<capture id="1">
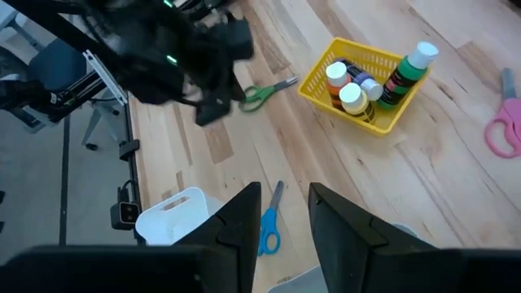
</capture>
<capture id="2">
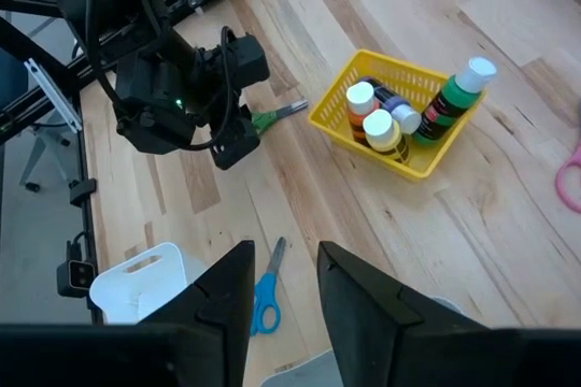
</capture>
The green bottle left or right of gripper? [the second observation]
right
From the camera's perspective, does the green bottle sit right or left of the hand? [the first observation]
right
